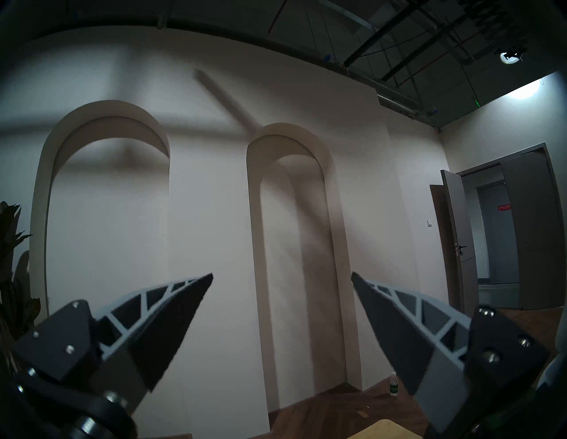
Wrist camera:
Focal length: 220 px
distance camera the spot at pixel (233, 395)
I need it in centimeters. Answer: Close to 114.7 centimeters.
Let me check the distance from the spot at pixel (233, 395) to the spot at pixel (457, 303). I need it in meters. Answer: 2.963 meters
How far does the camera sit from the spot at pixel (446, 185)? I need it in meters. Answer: Its depth is about 2.671 meters.
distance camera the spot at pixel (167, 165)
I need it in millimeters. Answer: 1432 millimeters.
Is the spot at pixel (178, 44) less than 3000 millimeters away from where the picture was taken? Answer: yes
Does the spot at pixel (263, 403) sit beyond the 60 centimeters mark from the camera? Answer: yes
